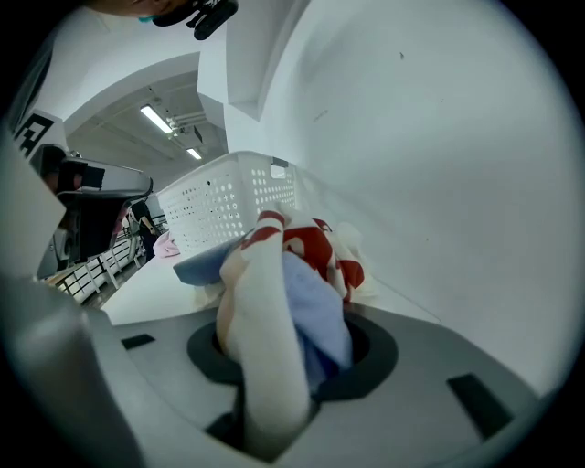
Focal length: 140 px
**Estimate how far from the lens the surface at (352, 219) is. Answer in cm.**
22.0

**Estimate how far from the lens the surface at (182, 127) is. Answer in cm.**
202.9

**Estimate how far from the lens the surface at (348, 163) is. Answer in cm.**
19.0

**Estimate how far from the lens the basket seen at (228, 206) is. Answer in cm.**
21.9

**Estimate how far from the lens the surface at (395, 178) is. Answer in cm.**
12.9

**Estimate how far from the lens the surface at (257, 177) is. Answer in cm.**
22.5

